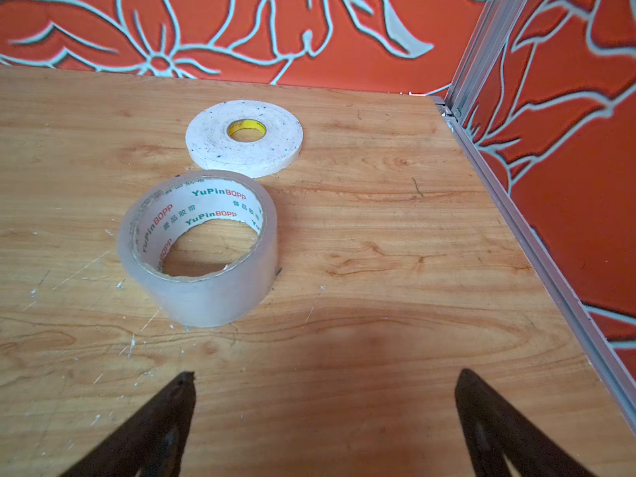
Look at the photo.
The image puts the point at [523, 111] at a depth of 13 in.
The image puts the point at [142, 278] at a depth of 6 in.
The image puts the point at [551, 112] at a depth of 11 in.
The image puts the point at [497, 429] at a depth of 3 in.
